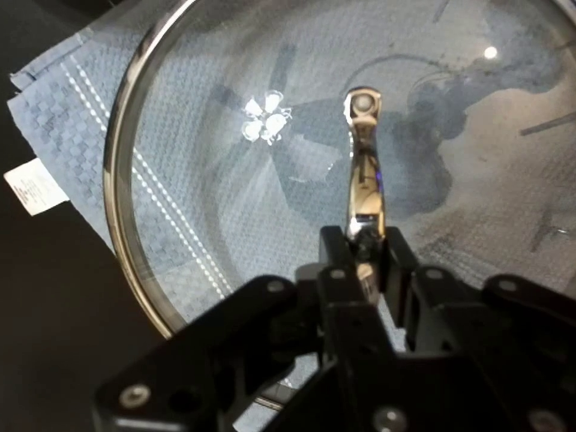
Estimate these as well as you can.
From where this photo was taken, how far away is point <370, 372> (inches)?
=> 3.2 in
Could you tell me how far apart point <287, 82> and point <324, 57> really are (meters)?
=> 0.024 m
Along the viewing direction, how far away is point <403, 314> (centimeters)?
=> 14.5 cm
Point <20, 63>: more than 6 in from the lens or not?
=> yes
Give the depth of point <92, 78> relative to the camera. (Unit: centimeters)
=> 25.7 cm
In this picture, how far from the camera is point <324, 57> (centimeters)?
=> 23.7 cm
